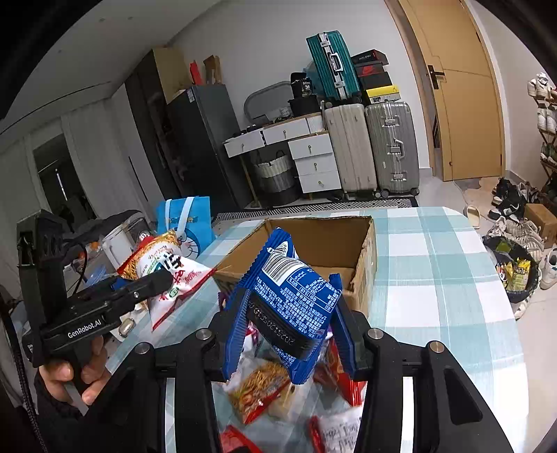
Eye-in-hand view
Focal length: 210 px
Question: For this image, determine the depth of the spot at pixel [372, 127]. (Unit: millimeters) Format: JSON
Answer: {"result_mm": 1513}

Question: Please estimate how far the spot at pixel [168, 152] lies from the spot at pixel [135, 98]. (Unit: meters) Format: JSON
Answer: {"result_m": 1.167}

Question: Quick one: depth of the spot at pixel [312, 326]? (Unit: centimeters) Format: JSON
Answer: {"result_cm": 10.3}

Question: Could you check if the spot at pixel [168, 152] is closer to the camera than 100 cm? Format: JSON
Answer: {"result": false}

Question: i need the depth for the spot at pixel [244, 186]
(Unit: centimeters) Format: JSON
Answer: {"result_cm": 248.2}

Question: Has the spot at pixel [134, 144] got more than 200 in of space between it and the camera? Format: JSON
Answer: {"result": false}

